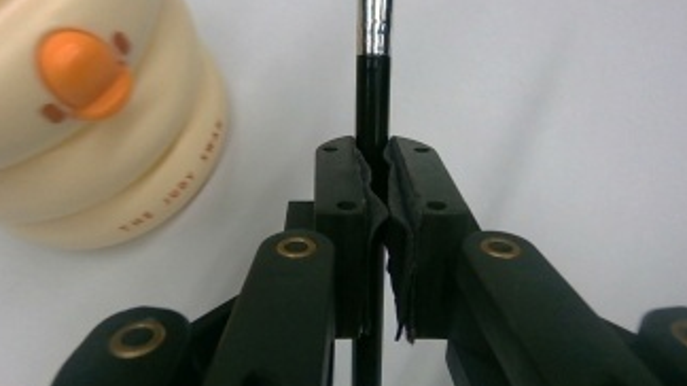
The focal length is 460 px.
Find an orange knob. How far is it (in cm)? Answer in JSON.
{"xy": [87, 75], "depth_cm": 10.2}
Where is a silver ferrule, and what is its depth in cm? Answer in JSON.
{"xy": [374, 30], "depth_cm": 9.2}
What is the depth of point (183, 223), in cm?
17.9
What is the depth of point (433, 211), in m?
0.08
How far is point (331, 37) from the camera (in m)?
0.21
